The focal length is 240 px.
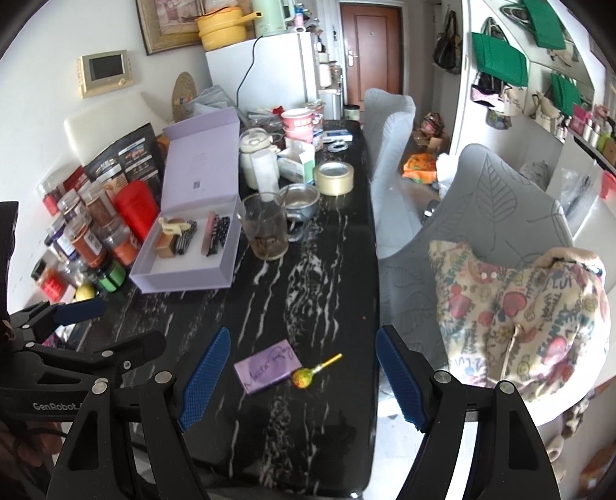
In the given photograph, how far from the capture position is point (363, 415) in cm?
26.8

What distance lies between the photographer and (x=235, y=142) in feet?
1.848

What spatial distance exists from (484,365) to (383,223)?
1453 mm

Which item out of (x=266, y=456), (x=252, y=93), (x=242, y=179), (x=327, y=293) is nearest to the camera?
(x=266, y=456)

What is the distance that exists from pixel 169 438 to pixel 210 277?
1.298ft

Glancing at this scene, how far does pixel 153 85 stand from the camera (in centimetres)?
64.6

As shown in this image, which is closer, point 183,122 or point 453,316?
point 453,316

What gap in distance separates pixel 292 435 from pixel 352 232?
1.298 ft

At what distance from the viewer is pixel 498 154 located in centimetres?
149.4

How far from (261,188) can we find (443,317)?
1.599 ft

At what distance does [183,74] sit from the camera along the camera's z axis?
0.621 m

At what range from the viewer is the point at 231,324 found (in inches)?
15.07

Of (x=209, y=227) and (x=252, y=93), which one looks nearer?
(x=209, y=227)

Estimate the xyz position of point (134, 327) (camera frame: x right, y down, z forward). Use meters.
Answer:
(-0.354, 0.153, 0.382)

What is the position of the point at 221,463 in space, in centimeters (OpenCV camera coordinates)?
(-12.0, 29.6, 22.3)

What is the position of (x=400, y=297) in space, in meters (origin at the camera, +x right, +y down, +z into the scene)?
(0.227, 0.116, 0.557)

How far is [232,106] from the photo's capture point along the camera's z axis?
2.257 feet

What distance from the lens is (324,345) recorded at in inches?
13.66

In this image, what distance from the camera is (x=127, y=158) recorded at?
48.7cm

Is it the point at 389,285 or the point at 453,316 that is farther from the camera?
the point at 389,285

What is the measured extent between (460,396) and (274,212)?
0.425 m

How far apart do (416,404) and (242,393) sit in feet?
1.025

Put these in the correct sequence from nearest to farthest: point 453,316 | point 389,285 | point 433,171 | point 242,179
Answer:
point 453,316 → point 389,285 → point 242,179 → point 433,171
